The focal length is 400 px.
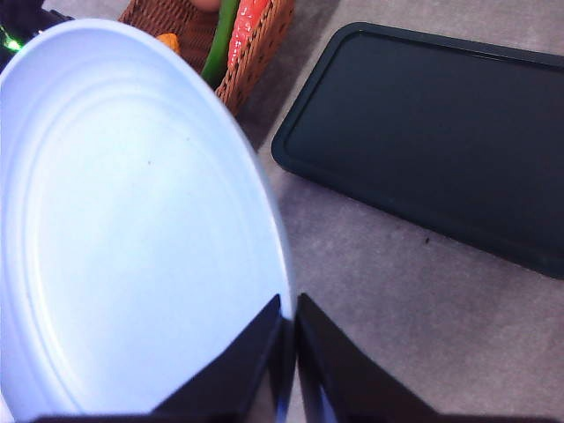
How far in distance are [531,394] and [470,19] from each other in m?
0.30

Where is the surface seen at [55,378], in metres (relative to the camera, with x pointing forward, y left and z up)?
(0.206, 0.121, -0.087)

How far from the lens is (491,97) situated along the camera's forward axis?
32.1 centimetres

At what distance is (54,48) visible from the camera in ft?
0.57

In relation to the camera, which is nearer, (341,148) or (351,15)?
(341,148)

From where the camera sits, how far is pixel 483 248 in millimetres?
282

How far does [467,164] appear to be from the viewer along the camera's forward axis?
12.14 inches

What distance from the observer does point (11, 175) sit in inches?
8.27

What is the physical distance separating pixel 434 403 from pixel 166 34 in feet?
1.51

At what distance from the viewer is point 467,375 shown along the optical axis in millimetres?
261

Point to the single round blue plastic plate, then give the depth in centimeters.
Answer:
(133, 229), 18.7 centimeters

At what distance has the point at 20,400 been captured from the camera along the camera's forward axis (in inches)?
7.73

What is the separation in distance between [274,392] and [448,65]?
0.34 metres

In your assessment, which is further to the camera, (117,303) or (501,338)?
(501,338)

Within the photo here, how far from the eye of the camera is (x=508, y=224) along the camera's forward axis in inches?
11.10

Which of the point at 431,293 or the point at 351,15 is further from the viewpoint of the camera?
the point at 351,15

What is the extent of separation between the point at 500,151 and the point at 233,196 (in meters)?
0.24

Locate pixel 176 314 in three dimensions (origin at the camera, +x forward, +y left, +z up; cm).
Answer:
(17.5, 4.9, -4.6)
